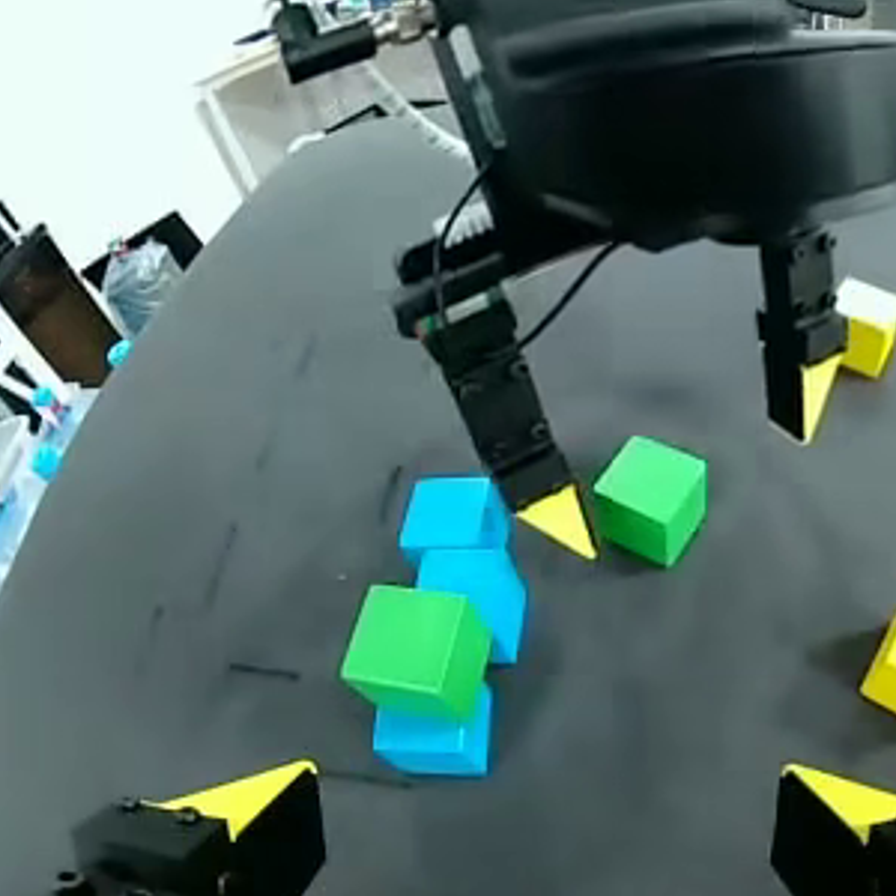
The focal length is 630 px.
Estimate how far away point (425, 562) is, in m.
0.213
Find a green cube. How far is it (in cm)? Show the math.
Pixel: (652, 494)
Endpoints: (627, 546), (676, 448)
Span in pixels = √((676 - 627)² + (546 - 448)²) = 110 px
Actual span ≈ 3.9 cm
Depth = focal length × actual span / span in pixels = 630 × 3.9 / 110 = 22.3 cm
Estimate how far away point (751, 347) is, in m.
0.281
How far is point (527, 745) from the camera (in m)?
0.204
